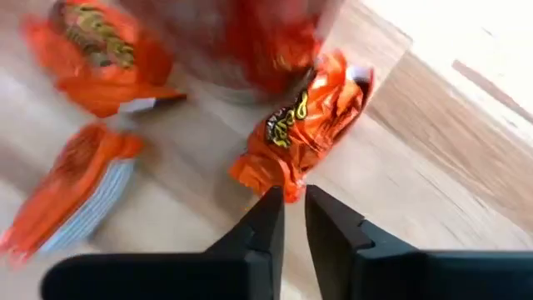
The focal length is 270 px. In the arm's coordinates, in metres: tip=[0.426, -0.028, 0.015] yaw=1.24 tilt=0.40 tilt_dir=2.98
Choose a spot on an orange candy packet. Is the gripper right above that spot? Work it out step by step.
Orange candy packet: at (301, 127)
Where the gripper would land: (297, 190)
Offset right in the picture ~ 0.002 m
Offset up in the picture ~ 0.026 m
Picture right, in the arm's axes = (cos(yaw), sin(yaw)) = (cos(1.24), sin(1.24)) = (0.325, 0.946)
Picture up, in the arm's axes = (-sin(yaw), cos(yaw)) = (-0.946, 0.325)
Move = offset right * picture right + offset up * picture up = 0.002 * (0.325, 0.946) + 0.026 * (-0.946, 0.325) = (-0.024, 0.010) m
Goal = tip + move = (0.426, -0.028) + (-0.024, 0.010) = (0.402, -0.018) m
Length of the move = sqrt((-0.024)**2 + 0.010**2) = 0.026 m
Lined up (within 0.02 m)? 0.026 >= 0.02, so no
